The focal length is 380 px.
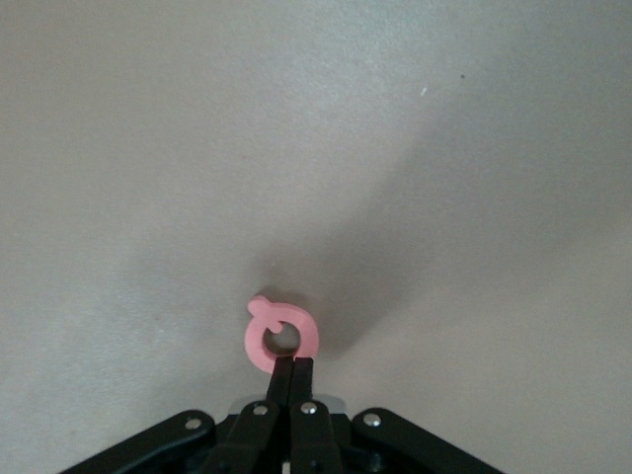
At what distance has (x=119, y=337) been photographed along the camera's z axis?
17.5cm

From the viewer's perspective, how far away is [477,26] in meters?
0.16

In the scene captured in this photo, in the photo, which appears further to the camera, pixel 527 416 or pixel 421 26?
pixel 527 416

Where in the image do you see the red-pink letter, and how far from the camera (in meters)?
[278,337], 0.176 meters

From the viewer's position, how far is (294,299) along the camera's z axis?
6.84 inches

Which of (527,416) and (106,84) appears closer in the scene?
(106,84)

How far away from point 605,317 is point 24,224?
268mm

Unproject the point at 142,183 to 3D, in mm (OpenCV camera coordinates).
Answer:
(-76, -24, 165)

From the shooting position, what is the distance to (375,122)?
164 millimetres

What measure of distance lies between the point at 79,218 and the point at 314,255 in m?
0.10

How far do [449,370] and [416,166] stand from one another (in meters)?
0.10

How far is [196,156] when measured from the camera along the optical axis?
16.4 centimetres

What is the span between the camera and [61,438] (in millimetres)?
181

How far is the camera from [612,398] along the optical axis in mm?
183

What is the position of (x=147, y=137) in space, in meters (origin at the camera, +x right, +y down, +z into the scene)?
(-0.073, -0.043, 0.163)

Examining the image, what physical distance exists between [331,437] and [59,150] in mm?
159

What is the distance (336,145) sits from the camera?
16.5cm

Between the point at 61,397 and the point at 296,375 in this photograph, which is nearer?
the point at 296,375
